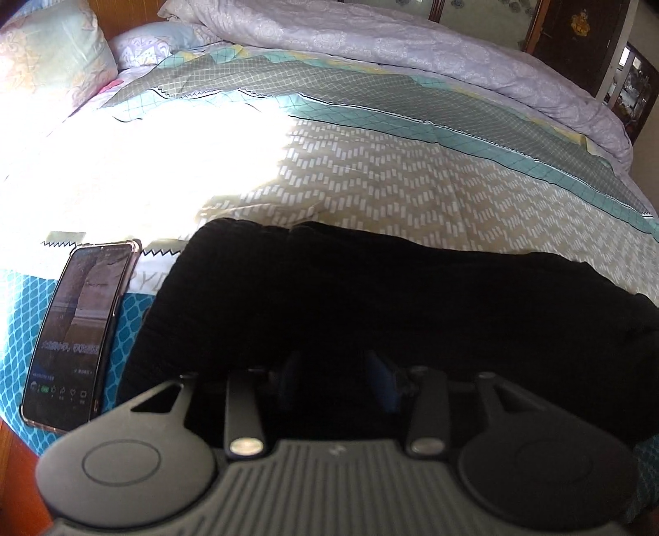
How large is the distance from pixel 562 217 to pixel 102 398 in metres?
0.555

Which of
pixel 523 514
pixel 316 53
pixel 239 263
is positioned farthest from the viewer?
pixel 316 53

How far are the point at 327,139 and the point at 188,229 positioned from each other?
0.715ft

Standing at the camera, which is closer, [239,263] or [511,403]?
[511,403]

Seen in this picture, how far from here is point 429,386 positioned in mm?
88

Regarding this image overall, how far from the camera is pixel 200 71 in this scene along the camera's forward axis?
0.469 meters

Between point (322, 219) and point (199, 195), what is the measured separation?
123mm

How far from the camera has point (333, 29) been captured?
715 millimetres

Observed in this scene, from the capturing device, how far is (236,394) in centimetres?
8.1

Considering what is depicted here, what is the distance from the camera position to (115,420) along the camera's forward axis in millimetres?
58

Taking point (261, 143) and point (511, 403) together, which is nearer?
point (511, 403)

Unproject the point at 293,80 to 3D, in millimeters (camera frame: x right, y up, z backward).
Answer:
(-81, 379, -480)

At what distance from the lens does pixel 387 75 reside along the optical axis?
54.9 centimetres

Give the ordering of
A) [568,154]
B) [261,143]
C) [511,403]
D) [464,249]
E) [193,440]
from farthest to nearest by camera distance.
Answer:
[568,154], [261,143], [464,249], [511,403], [193,440]

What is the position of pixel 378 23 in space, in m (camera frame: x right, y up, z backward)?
(0.144, 0.898, -0.771)

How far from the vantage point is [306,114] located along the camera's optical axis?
0.402 m

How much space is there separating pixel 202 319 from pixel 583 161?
0.874m

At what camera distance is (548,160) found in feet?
1.575

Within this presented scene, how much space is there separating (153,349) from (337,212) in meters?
0.203

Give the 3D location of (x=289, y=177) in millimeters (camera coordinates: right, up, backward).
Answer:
(-50, 110, -303)

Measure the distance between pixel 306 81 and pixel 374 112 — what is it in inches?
6.30

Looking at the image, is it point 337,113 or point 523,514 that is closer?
point 523,514

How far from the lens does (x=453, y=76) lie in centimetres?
75.1
